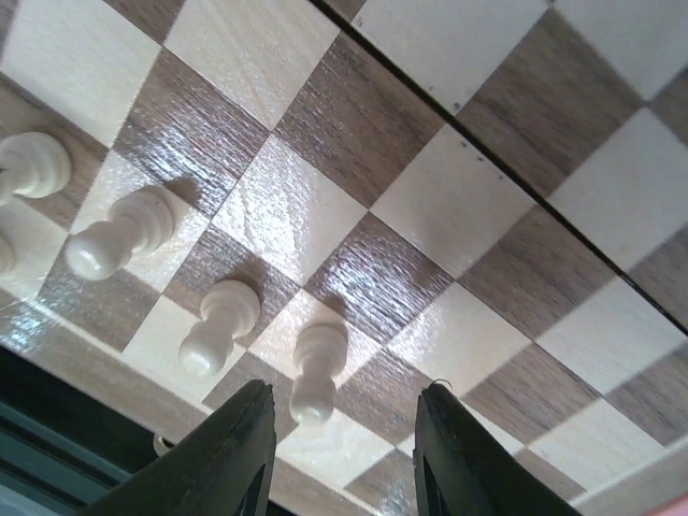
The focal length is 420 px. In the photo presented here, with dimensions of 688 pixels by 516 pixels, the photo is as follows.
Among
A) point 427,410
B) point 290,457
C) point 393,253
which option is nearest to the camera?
point 427,410

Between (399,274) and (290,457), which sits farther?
(290,457)

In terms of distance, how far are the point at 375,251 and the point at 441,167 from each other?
1.07 inches

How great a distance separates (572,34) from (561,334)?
0.08m

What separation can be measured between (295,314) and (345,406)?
0.04 m

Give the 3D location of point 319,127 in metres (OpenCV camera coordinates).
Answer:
(-0.006, -0.031, 0.100)

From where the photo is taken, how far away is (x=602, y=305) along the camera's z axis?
4.45 inches

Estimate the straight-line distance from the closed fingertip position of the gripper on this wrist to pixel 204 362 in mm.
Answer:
35

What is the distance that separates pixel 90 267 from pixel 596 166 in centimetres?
11.7

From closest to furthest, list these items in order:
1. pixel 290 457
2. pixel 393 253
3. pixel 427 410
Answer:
pixel 427 410, pixel 393 253, pixel 290 457

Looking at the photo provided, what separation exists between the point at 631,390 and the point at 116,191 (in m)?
0.16

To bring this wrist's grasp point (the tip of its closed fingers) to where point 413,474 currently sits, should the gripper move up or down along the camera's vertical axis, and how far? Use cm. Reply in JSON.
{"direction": "down", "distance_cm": 4.3}

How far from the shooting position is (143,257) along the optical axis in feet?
0.39

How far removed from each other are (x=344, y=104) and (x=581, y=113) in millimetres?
53

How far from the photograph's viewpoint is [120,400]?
0.14 meters

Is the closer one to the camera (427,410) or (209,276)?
(427,410)

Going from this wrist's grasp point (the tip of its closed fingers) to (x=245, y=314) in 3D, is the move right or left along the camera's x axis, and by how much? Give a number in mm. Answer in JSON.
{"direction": "left", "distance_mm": 28}

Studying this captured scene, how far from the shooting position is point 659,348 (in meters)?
0.12

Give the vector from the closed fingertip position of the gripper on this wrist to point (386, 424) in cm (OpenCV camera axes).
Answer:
(1.3, 2.1, 4.3)

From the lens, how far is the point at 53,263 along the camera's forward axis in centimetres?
12.4

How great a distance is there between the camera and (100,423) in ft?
0.68

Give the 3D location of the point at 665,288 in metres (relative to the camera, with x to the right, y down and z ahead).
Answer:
(0.084, 0.008, 0.109)

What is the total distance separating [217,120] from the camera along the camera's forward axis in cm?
10.1

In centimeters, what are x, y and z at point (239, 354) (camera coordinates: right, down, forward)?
(-3.3, 3.0, 13.2)

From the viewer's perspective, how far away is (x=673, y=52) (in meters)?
0.09

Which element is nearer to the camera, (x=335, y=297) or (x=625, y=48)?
(x=625, y=48)

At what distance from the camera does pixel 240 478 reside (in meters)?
0.08
